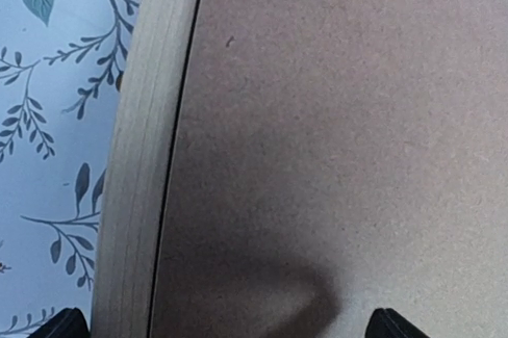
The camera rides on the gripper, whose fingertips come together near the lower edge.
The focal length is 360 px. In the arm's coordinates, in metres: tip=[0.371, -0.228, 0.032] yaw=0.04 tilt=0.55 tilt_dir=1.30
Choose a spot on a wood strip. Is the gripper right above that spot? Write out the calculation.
Wood strip: pixel (136, 176)
Spot straight below the gripper: (222, 321)
Offset right in the image: about -0.025 m
Offset up in the image: about 0.046 m
Image right, in the arm's axes = (cos(yaw), sin(yaw)) = (cos(0.04), sin(0.04)) = (0.999, 0.040)
Image up, in the arm's axes = (-sin(yaw), cos(yaw)) = (-0.040, 0.999)
Move = offset right * image right + offset up * image up = -0.025 * (0.999, 0.040) + 0.046 * (-0.040, 0.999) = (-0.027, 0.045) m
Goal = tip + move = (0.371, -0.228) + (-0.027, 0.045) = (0.344, -0.183) m
Distance to move = sqrt((-0.027)^2 + 0.045^2) = 0.052 m
Lined up (within 0.02 m)? 0.052 >= 0.02, so no
